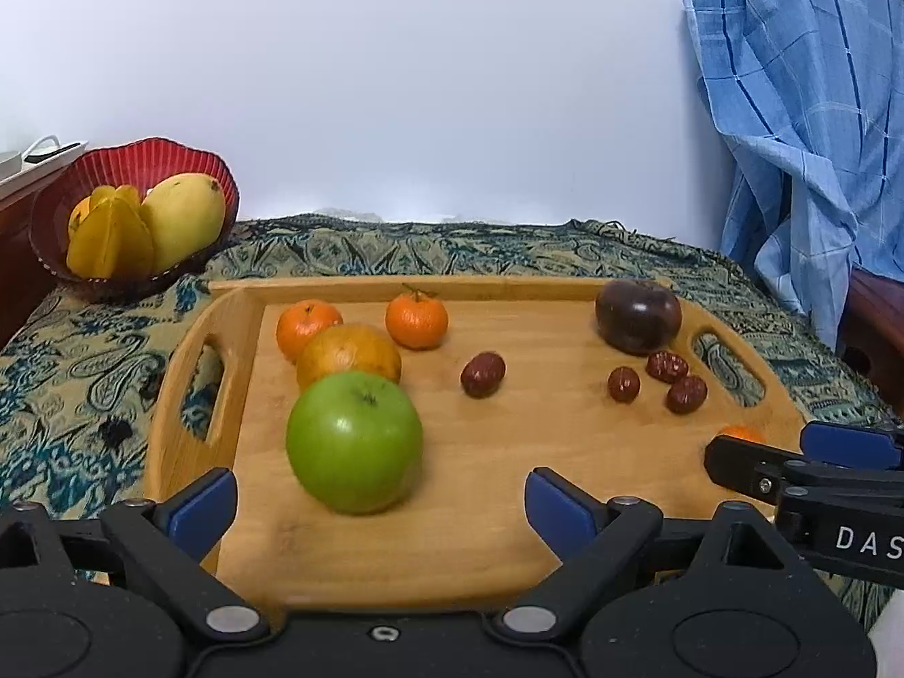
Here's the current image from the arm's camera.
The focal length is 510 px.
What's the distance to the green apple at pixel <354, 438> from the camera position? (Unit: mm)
198 mm

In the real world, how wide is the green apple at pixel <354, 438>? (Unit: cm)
5.7 cm

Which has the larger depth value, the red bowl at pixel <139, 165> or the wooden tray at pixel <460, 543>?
the red bowl

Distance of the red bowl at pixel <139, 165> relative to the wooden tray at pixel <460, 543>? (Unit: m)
0.537 m

